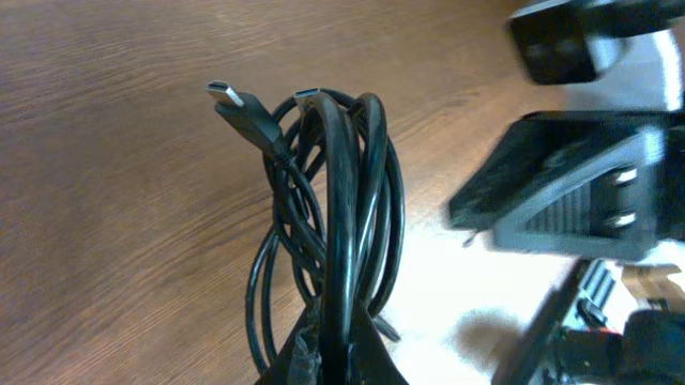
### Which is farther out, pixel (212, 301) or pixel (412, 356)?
pixel (412, 356)

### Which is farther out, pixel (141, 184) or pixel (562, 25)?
pixel (141, 184)

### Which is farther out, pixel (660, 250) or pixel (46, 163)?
pixel (46, 163)

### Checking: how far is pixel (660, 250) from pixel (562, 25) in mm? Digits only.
118

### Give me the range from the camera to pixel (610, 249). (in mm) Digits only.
162

